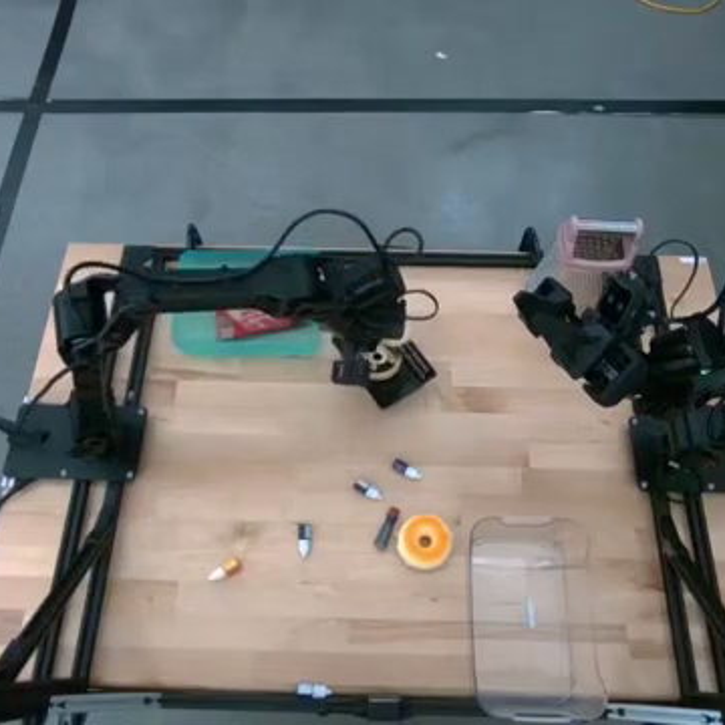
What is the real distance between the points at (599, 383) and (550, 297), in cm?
11.3
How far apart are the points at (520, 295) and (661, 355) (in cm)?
16.8
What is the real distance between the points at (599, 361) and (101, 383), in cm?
60.4
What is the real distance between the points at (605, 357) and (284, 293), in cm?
36.1
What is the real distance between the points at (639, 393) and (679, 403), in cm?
4.6
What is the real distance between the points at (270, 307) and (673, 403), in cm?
48.0
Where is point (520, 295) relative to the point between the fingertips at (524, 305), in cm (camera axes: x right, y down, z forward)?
0.0, -1.2, 2.0
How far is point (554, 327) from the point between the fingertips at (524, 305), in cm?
3.9
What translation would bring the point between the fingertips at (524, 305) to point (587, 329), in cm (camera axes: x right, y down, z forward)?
6.2, 2.5, -0.6
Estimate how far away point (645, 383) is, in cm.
72.0
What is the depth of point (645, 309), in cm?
65.0
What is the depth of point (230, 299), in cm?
73.7
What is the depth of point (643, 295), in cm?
65.9
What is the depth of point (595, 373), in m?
0.651
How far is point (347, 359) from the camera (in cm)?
91.7
